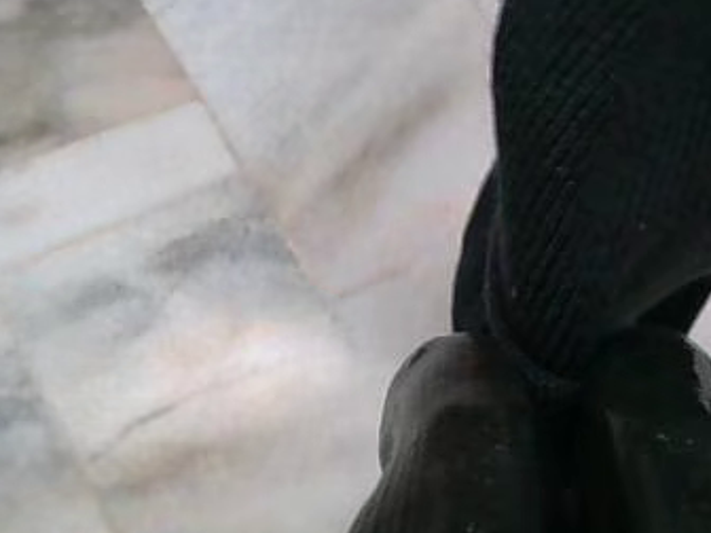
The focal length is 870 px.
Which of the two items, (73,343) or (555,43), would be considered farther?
(73,343)

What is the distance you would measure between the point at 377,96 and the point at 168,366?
0.365m

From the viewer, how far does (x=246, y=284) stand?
881mm

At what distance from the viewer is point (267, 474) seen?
792 mm

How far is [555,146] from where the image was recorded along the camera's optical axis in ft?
0.243

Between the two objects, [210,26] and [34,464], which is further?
[210,26]

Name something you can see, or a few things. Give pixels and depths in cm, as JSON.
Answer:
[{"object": "black cloth", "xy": [690, 66], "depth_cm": 7.0}]

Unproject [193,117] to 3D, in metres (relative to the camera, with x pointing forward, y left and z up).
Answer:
(0.981, 0.173, 0.162)

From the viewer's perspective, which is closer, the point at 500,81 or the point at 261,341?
the point at 500,81

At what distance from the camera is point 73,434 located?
33.26 inches

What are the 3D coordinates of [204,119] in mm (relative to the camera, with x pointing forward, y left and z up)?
(977, 161, 159)

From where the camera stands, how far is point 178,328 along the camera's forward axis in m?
0.873

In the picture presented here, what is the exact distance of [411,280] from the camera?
852 mm

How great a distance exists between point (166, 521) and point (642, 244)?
778 mm

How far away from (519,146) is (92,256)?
2.931 feet

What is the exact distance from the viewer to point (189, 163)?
3.134 ft

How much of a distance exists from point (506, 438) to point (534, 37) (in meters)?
0.033

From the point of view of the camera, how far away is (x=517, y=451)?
64mm
